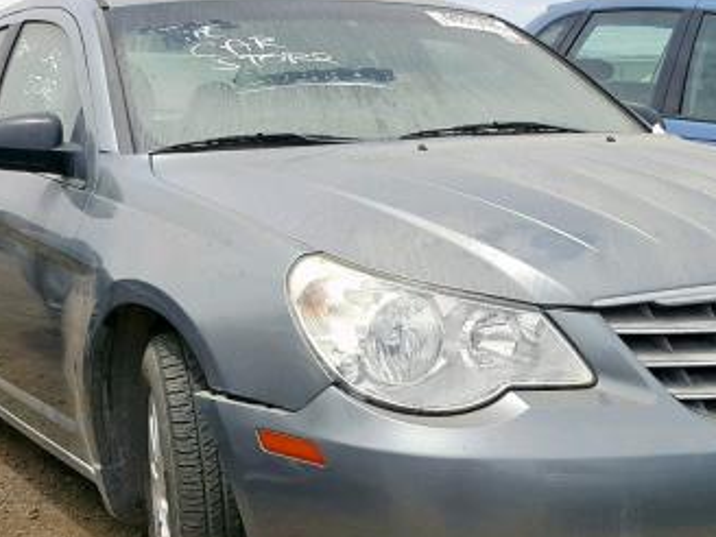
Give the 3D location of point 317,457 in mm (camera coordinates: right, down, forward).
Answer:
(-74, 347, 2914)

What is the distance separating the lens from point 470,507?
279 centimetres

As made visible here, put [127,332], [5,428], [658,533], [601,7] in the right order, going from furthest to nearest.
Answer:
[601,7] > [5,428] > [127,332] > [658,533]

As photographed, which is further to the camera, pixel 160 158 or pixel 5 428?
pixel 5 428

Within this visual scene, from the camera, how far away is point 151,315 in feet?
11.7

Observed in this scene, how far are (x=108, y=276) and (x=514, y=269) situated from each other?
3.56ft

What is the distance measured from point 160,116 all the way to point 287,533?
1373 millimetres

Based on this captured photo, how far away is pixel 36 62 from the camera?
4759 mm

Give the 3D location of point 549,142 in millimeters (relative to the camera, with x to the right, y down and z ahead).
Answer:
(490, -322, 4090)

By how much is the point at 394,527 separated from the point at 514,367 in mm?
364

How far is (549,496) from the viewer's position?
2.78 metres

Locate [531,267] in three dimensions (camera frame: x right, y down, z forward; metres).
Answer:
(0.33, 0.00, 3.00)

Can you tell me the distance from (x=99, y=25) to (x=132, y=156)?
630 mm

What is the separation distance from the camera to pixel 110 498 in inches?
152

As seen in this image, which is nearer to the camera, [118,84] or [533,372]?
[533,372]

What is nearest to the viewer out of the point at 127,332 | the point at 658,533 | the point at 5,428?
the point at 658,533

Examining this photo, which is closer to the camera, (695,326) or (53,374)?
(695,326)

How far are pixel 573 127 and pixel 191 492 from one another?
172 centimetres

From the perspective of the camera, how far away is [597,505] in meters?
2.79

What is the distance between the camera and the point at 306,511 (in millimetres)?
2967

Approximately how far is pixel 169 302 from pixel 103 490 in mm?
748

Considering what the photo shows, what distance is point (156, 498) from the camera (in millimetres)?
3590

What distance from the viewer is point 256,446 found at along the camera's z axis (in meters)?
3.04
